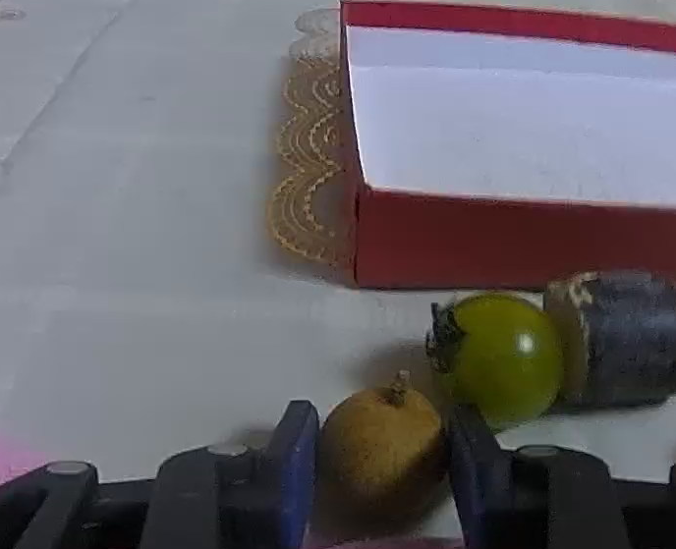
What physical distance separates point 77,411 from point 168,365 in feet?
0.094

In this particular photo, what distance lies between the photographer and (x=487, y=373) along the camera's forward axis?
163mm

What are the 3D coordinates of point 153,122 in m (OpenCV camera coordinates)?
(-0.083, -0.068, 0.318)

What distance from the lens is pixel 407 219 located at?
208 mm

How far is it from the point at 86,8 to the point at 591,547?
47.7 centimetres

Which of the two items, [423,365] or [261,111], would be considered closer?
[423,365]

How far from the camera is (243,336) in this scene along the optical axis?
0.208 meters

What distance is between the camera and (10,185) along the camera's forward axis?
272mm

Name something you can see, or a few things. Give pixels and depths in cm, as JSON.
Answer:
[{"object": "green tomato", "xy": [500, 356], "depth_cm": 16.4}, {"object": "brown longan", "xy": [381, 459], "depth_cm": 13.9}]

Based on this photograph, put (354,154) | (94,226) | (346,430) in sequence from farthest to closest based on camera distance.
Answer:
(94,226), (354,154), (346,430)

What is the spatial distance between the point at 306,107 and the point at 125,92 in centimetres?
9.2

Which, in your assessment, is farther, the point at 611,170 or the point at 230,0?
the point at 230,0

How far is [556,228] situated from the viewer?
20.9 centimetres

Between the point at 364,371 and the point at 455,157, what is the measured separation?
0.409 ft

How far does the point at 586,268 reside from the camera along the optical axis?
0.717 ft

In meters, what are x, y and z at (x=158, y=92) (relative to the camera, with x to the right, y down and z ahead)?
(-0.088, -0.088, 0.344)

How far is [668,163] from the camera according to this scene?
0.972 feet

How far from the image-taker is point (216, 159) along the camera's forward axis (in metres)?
0.292
